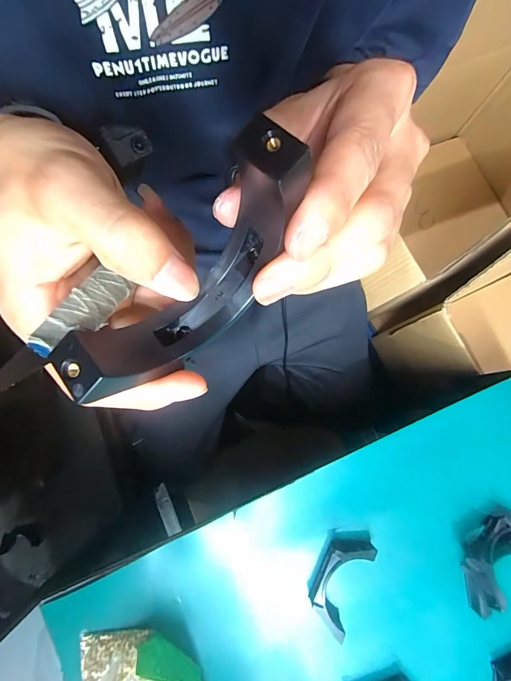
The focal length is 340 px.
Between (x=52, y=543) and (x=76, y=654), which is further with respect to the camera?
(x=52, y=543)

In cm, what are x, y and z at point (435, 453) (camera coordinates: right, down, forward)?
(20.6, 13.0, 38.7)

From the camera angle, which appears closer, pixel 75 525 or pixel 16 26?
pixel 16 26

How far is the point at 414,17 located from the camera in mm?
248

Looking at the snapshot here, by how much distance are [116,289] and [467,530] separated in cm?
43.5

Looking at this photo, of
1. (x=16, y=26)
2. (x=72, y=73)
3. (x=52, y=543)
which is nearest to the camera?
(x=16, y=26)

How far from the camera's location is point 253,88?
25.2 cm

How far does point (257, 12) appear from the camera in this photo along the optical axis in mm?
211

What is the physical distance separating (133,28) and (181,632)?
51.1cm

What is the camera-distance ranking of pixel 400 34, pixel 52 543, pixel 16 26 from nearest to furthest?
1. pixel 16 26
2. pixel 400 34
3. pixel 52 543

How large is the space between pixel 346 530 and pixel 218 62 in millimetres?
439

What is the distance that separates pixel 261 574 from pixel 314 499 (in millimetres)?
95

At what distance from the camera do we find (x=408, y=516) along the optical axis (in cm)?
37.4

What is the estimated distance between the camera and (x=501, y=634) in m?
0.35

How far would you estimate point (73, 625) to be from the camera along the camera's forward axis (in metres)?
0.34

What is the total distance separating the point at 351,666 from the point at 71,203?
472 millimetres

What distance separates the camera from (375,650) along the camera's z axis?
1.150 feet

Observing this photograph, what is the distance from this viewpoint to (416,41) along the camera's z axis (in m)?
0.27

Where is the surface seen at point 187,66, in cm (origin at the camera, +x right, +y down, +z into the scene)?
(-4.7, -18.8, 23.2)

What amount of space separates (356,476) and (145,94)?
408 mm

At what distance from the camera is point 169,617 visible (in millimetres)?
350

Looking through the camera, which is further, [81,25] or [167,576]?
[167,576]

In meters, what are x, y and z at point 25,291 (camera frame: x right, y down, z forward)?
(-0.083, -0.018, 0.122)
